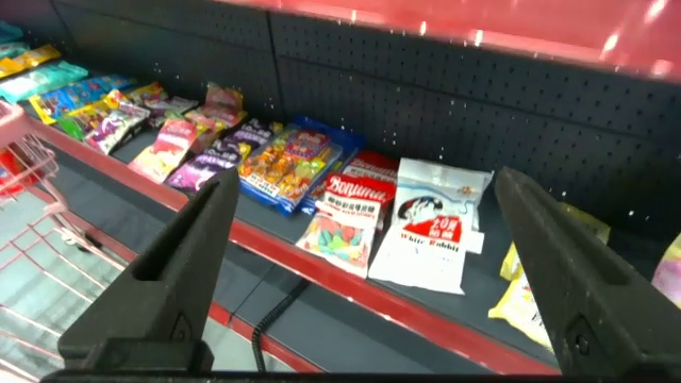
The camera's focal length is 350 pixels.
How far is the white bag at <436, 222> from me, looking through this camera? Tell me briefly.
The white bag at <436, 222> appears at a camera distance of 54.6 cm.
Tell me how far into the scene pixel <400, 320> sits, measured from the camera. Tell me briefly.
Pixel <400, 320> is at a depth of 52.3 cm.
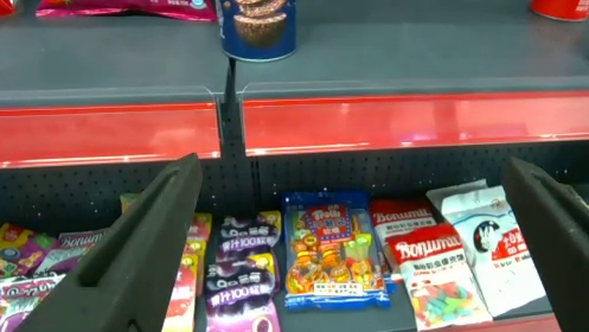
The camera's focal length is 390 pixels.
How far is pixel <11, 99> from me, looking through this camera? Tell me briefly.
Pixel <11, 99> appears at a camera distance of 27.7 cm.
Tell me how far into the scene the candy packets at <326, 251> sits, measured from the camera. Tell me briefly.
The candy packets at <326, 251> is at a depth of 63.6 cm.
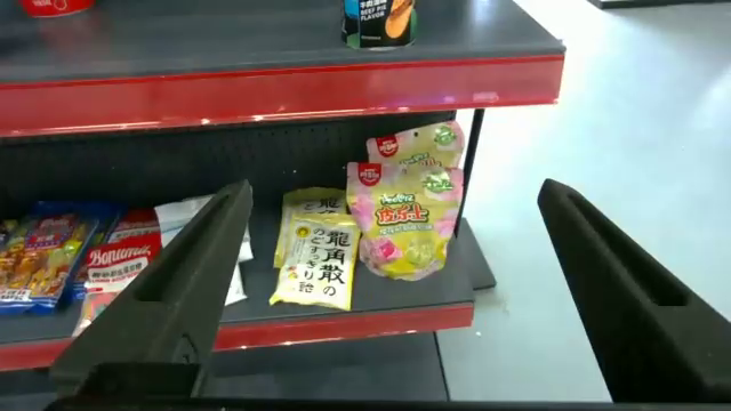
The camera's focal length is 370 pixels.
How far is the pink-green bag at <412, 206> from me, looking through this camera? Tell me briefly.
The pink-green bag at <412, 206> appears at a camera distance of 55.7 cm.
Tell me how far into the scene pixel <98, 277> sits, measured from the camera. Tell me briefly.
Pixel <98, 277> is at a depth of 61.5 cm.
